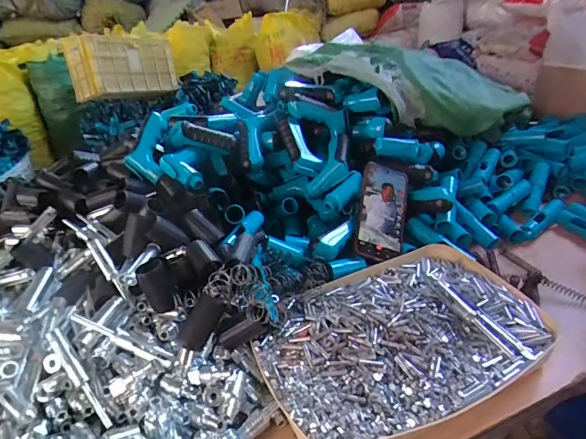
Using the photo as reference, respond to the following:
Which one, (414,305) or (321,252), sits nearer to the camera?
(414,305)

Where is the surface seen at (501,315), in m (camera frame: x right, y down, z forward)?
(0.266, 0.123, 0.504)

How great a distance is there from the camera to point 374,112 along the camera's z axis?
2.510ft

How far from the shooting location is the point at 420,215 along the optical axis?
69.5 centimetres

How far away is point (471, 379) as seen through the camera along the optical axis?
0.43 m

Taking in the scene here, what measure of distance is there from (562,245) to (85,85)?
247.7cm

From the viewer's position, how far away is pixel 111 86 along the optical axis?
2.29 m

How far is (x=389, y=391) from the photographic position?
0.41 m

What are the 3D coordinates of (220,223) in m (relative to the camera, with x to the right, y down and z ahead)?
(-0.118, 0.007, 0.646)

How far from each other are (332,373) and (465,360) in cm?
15.6

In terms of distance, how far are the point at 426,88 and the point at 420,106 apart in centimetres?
4.8

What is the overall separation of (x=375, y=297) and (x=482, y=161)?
1.470 feet

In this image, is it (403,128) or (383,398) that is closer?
(383,398)

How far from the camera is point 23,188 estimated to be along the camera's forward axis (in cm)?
73.6

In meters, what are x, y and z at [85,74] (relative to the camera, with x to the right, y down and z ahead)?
(-1.203, -0.843, 2.287)

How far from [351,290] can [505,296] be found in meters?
0.20

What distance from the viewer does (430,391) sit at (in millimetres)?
416

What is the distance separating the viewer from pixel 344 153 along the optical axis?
68.8 centimetres

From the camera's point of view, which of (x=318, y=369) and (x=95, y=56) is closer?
(x=318, y=369)

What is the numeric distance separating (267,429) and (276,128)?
0.51m

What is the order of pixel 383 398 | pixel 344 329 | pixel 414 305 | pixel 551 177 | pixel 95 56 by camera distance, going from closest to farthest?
pixel 383 398 → pixel 344 329 → pixel 414 305 → pixel 551 177 → pixel 95 56

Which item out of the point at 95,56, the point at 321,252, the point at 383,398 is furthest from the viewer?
the point at 95,56

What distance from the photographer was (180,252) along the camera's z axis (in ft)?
1.85
